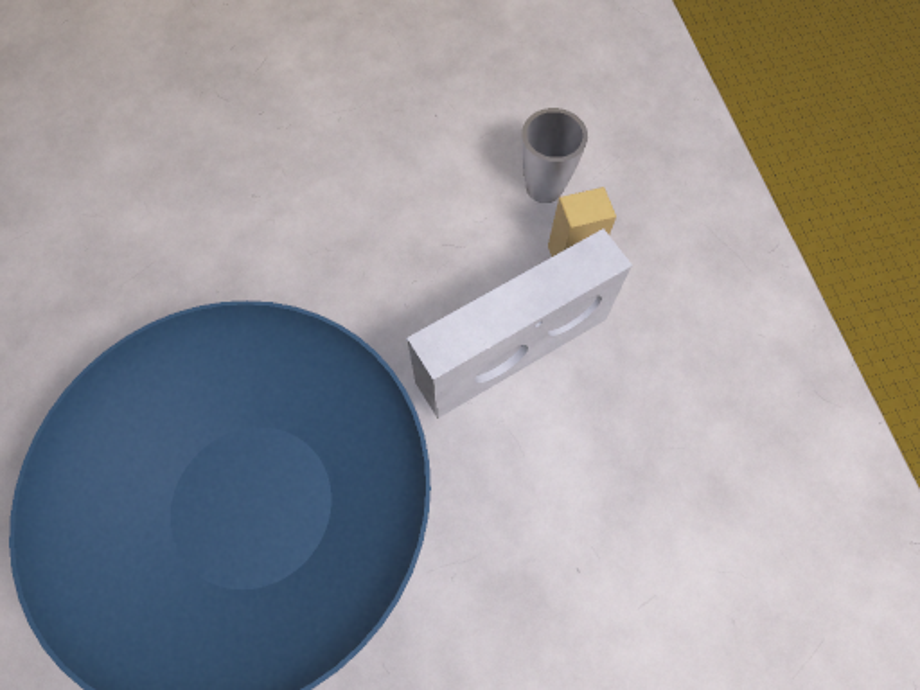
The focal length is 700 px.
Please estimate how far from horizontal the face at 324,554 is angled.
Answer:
about 29 deg
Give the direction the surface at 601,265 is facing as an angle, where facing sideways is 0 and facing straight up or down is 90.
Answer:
about 90 deg
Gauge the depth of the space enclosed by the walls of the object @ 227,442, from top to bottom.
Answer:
about 59 mm
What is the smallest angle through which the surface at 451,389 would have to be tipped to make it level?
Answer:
about 90 deg
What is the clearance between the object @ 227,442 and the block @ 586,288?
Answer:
about 14 mm
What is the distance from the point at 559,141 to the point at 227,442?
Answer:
about 323 mm
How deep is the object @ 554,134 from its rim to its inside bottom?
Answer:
about 62 mm
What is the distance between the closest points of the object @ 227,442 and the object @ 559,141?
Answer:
about 178 mm
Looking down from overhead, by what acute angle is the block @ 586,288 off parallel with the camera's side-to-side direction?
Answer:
about 31 deg
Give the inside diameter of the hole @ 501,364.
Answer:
about 41 mm
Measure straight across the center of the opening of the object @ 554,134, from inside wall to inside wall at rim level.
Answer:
about 39 mm
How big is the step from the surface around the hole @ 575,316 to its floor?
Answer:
about 4 mm
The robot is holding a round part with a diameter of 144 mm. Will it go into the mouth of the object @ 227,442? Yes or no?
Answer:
yes
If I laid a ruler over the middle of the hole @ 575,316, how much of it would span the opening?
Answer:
about 42 mm
